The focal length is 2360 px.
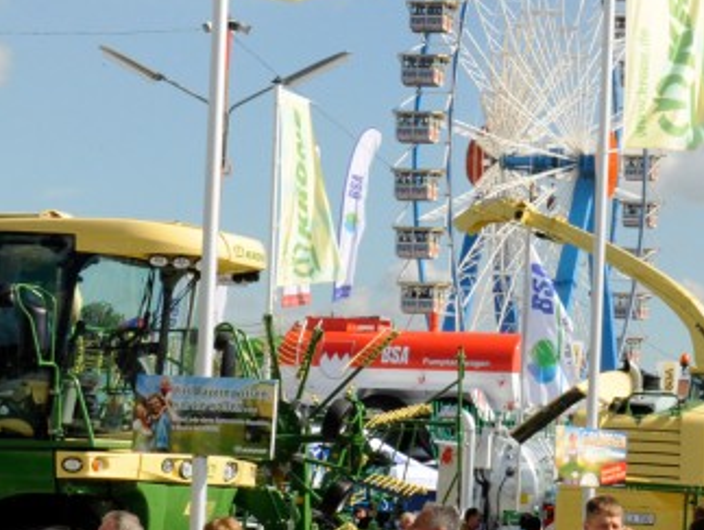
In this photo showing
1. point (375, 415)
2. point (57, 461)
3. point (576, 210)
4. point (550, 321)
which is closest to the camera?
point (57, 461)

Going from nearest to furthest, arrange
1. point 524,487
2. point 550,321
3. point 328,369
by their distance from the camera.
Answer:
1. point 524,487
2. point 550,321
3. point 328,369

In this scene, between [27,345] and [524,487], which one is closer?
[27,345]

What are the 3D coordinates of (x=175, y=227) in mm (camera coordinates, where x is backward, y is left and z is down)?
(-17439, 1292, -271)

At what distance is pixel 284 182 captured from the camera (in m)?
33.6

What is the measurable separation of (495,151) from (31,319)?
32746 millimetres

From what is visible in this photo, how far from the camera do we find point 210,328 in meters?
14.3

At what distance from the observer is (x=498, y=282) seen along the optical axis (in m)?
53.9

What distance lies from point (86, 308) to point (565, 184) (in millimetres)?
32506

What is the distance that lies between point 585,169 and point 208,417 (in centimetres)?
3292

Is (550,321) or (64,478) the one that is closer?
(64,478)

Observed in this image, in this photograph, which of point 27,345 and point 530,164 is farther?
point 530,164

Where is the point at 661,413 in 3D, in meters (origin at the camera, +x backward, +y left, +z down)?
(-22.90, -3.03, 1.45)

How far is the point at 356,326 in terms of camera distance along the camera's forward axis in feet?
180

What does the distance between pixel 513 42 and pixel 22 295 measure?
1310 inches

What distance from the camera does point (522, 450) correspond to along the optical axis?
2454 centimetres

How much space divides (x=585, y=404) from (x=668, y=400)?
100 cm

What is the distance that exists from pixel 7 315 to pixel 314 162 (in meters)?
17.3

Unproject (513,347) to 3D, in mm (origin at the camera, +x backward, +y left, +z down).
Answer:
(-53168, -3644, 1873)

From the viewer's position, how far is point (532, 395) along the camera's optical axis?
37.1m

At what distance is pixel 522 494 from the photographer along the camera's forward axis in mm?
24562

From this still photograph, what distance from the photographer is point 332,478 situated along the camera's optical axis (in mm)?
19086

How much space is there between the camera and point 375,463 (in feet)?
86.0
